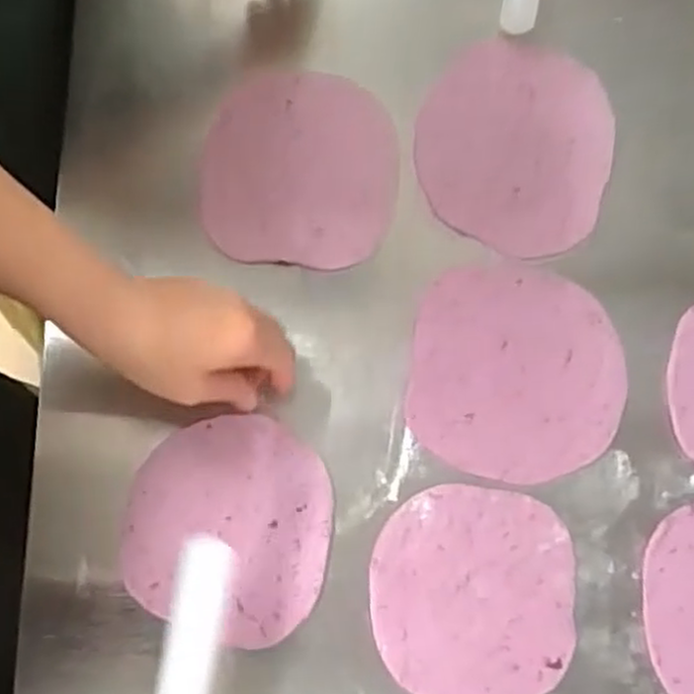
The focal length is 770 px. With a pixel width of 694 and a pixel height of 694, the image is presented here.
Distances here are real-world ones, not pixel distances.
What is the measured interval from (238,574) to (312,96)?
33.9 centimetres

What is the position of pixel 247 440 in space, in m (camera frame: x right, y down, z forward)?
(-0.065, 0.061, 0.491)

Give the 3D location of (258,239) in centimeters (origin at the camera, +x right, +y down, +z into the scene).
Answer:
(-6.2, -7.2, 53.8)

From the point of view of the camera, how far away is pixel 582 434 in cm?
51.3

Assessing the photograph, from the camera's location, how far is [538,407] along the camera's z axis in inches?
20.31

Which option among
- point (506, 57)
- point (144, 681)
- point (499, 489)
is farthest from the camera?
point (506, 57)

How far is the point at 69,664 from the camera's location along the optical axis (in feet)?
1.482

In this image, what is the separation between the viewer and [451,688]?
0.459 m

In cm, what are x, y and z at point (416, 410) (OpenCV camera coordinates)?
(4.5, 4.4, 51.2)

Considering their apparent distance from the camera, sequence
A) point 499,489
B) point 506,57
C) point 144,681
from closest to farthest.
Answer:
point 144,681
point 499,489
point 506,57

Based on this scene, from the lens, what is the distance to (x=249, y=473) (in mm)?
485

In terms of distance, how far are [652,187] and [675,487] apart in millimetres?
222

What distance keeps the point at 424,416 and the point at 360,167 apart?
7.05 inches

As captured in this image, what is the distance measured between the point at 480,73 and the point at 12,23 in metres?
0.338

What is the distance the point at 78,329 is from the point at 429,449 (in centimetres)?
23.8

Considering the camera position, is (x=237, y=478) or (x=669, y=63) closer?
(x=237, y=478)

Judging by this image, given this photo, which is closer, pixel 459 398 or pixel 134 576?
pixel 134 576

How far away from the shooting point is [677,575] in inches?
19.35

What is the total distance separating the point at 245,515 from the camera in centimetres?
48.0

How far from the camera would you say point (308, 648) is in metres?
0.472

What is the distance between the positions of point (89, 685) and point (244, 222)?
0.321 meters

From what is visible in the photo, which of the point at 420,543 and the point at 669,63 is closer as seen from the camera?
the point at 420,543

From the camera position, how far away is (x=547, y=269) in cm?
54.8
